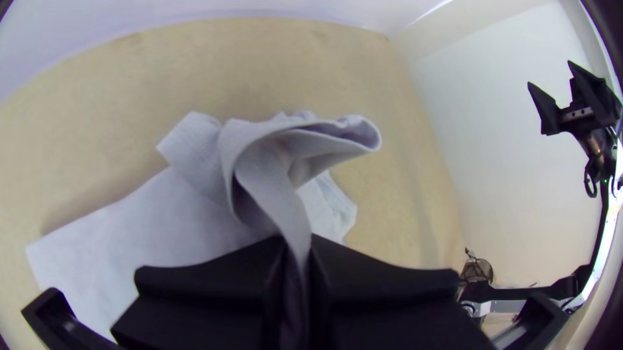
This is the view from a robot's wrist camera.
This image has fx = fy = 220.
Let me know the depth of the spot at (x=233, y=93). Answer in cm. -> It's roughly 23.4 centimetres from the lens.
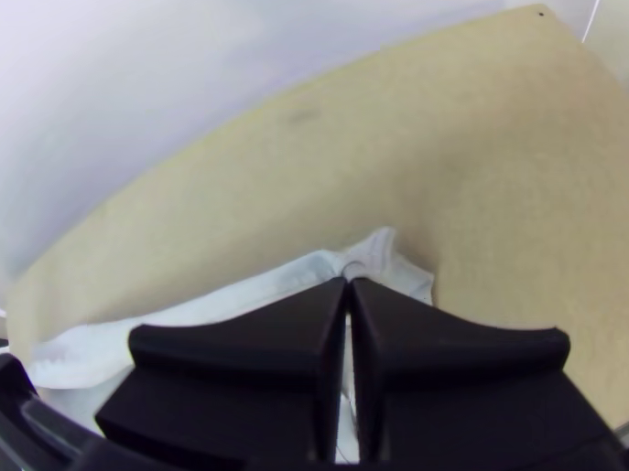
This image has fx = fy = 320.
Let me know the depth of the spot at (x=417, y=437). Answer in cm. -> It's roughly 3.1 centimetres from the lens.
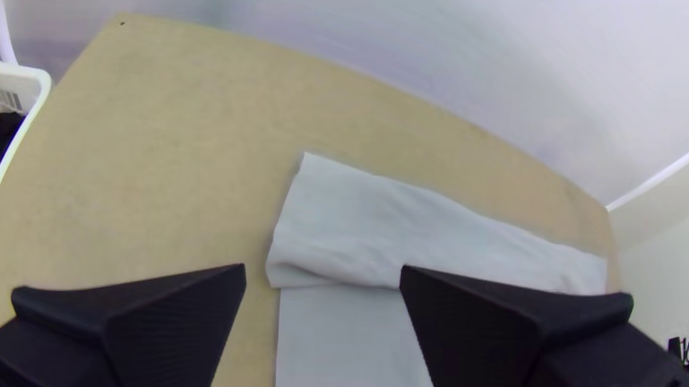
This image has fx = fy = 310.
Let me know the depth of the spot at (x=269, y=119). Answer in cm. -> It's roughly 32.3 centimetres from the lens.
